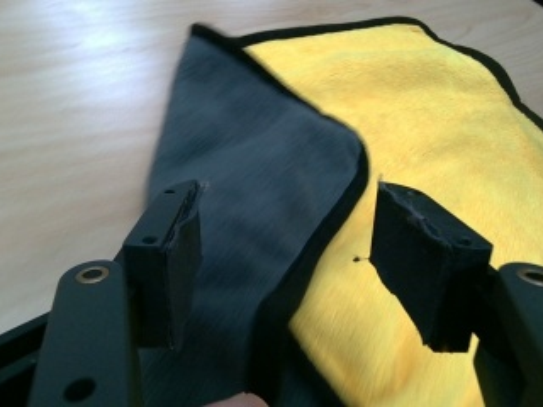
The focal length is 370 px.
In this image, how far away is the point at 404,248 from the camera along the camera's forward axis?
8.7 cm

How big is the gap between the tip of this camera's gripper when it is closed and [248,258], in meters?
0.050

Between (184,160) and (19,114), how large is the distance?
3.59 inches

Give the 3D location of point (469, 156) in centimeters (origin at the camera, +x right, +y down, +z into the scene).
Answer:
(13.1, -3.1, 25.1)

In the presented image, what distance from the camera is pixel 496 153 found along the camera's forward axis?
260 mm

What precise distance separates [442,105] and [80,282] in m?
0.281

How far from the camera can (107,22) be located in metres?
0.248

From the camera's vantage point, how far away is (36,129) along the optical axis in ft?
0.600

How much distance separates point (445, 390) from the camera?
0.148m

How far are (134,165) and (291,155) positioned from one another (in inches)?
3.22

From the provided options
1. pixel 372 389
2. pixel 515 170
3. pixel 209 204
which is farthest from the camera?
pixel 515 170

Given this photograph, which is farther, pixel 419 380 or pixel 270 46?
pixel 270 46

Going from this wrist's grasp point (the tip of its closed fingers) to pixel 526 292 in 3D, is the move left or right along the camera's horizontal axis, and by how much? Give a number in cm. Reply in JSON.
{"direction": "right", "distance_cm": 4.0}

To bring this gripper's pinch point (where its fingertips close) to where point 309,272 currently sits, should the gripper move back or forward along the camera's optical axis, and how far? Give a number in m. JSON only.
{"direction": "forward", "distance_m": 0.051}

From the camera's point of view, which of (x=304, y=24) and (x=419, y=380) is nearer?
(x=419, y=380)

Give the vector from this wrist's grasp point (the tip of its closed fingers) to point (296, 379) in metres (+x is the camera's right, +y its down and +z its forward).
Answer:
(0.006, 0.058, 0.023)

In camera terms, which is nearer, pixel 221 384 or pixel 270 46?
pixel 221 384

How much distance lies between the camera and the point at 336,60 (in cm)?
28.1

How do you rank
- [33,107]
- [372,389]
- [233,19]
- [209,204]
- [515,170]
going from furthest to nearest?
1. [233,19]
2. [515,170]
3. [33,107]
4. [209,204]
5. [372,389]

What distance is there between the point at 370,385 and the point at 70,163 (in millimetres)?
168

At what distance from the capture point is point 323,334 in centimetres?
15.2

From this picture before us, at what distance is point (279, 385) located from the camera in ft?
0.433

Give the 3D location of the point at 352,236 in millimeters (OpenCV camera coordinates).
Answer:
(40, 16, 186)

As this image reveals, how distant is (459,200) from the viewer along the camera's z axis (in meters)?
0.223

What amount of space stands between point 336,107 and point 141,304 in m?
0.206

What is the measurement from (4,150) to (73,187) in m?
0.042

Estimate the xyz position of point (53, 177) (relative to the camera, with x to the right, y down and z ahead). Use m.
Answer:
(-0.104, -0.013, 0.170)
